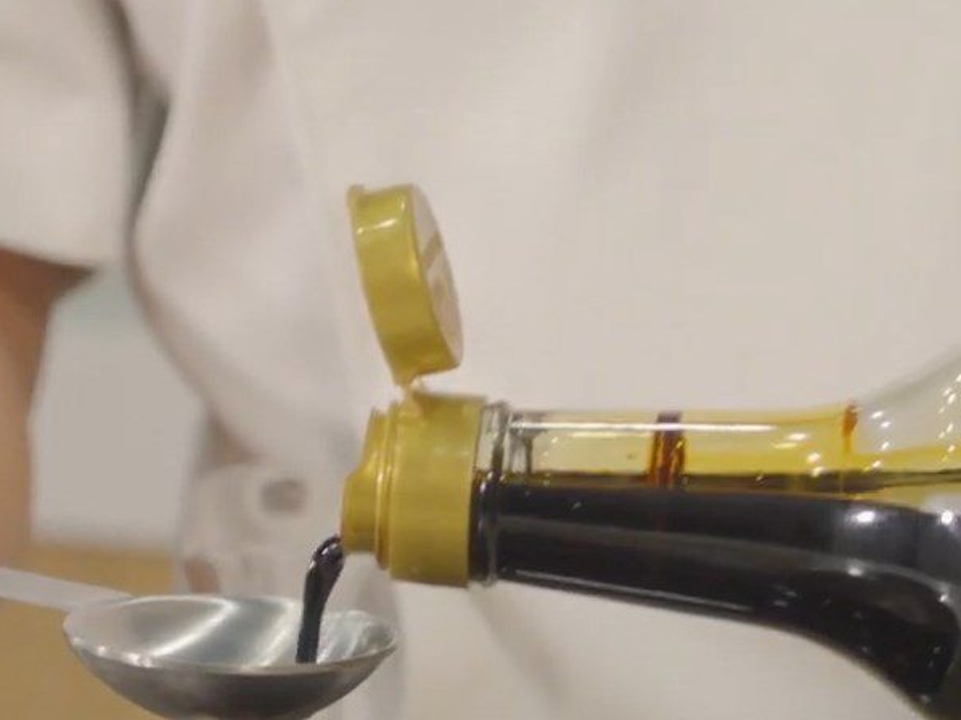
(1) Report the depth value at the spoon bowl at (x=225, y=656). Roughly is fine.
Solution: 534 mm
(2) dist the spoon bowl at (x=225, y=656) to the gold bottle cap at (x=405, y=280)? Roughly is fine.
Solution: 90 mm
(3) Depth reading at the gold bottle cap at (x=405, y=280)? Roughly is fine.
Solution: 467 mm
